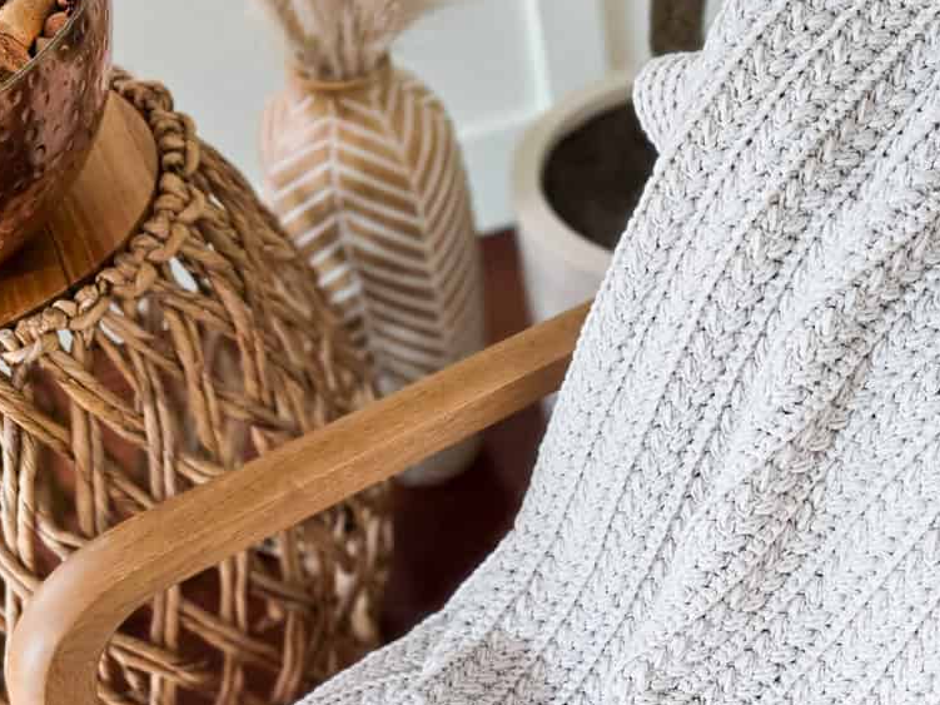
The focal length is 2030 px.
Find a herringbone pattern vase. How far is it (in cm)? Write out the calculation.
Location: (383, 223)
Edges: (331, 83), (467, 460)
Apparent size = √((467 - 331)² + (460 - 83)²) = 401 px
Actual size ≈ 27.7 cm
Depth = focal length · actual size / apparent size = 2030 · 27.7 / 401 = 140.2 cm
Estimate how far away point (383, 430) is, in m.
1.078
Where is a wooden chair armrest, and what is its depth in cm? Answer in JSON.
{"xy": [214, 537], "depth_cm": 104.5}
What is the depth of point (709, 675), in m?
1.041
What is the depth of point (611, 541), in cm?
110.5
